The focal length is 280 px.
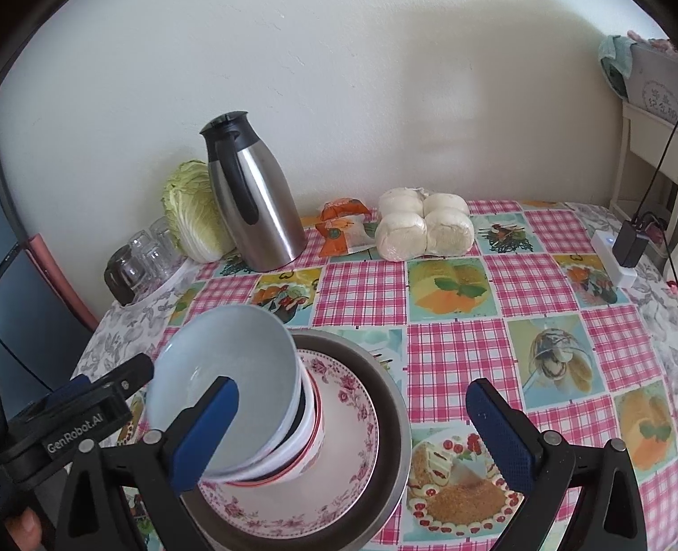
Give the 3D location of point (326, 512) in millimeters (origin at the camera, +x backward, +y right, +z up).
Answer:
(-149, -12, -177)

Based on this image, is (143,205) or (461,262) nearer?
(461,262)

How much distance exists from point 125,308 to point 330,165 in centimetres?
58.3

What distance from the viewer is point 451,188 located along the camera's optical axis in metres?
0.534

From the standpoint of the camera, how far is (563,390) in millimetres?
202

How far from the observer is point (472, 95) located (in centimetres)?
39.8

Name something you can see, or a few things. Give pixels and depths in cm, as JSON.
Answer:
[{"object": "worktop", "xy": [452, 341], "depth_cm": 29.1}, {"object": "top bowl", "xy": [257, 363], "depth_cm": 17.1}, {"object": "wide metal basin", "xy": [389, 421], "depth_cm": 18.7}, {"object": "floral plate", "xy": [345, 439], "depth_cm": 20.6}]

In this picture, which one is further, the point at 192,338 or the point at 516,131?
the point at 516,131

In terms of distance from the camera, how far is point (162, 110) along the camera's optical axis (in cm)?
46.4

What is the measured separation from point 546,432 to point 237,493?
0.805 ft

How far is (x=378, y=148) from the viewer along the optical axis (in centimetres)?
50.6

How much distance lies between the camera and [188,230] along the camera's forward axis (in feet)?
1.512

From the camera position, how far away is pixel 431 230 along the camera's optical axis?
0.367m

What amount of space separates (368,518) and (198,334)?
18.1 centimetres

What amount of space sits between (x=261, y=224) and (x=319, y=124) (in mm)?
241

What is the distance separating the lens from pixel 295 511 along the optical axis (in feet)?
0.521

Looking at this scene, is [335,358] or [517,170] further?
[517,170]

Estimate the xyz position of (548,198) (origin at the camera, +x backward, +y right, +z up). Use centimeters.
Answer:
(-48.4, 48.1, 19.3)
